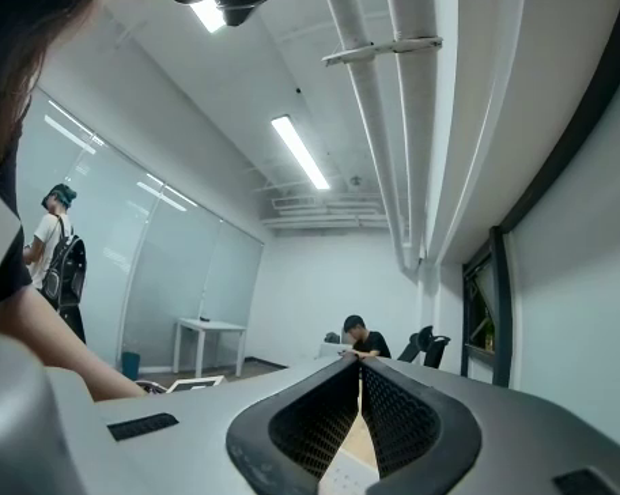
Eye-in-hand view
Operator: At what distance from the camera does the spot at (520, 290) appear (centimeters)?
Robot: 77.9cm
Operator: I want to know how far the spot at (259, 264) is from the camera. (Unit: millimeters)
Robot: 4209mm
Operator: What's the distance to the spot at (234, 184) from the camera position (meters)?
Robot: 3.533m
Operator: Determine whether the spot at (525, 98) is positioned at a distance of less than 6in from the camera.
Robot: No
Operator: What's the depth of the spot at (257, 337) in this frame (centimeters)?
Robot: 375.9cm
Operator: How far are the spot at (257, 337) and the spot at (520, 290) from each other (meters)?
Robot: 3.995m
